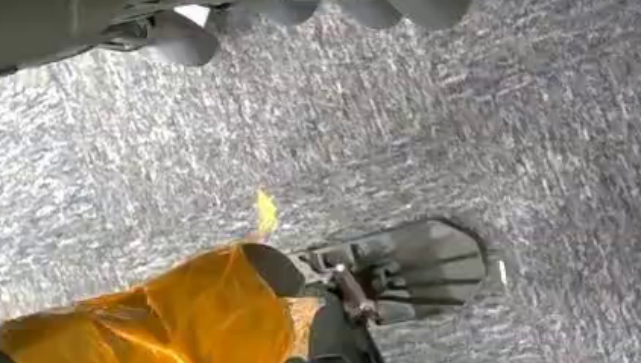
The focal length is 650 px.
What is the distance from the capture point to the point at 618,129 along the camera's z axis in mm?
651

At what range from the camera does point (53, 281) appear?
1029 mm

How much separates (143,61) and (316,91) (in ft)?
0.861

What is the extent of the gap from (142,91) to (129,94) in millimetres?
22

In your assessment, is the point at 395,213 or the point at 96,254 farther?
the point at 96,254

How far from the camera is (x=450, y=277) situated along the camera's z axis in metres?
0.737

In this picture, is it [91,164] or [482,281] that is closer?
[482,281]

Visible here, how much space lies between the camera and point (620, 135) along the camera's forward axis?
2.136ft

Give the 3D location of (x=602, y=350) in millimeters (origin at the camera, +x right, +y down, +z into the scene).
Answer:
(297, 178, 697)

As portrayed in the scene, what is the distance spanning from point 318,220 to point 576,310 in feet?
1.010

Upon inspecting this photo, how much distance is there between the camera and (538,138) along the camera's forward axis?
683 millimetres

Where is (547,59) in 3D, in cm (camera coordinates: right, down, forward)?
(22.7, -12.2, 66.6)

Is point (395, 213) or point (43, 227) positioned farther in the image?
point (43, 227)

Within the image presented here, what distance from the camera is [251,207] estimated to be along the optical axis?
0.846 metres

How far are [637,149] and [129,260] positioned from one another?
681 millimetres

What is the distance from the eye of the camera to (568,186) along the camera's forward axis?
26.74 inches

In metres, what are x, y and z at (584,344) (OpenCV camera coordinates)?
(0.279, 0.173, 0.702)

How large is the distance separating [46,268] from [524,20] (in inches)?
31.62

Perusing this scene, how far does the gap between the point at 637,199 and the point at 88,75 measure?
71.8 cm

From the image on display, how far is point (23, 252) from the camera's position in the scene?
1.047m

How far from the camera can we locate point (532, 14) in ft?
2.180
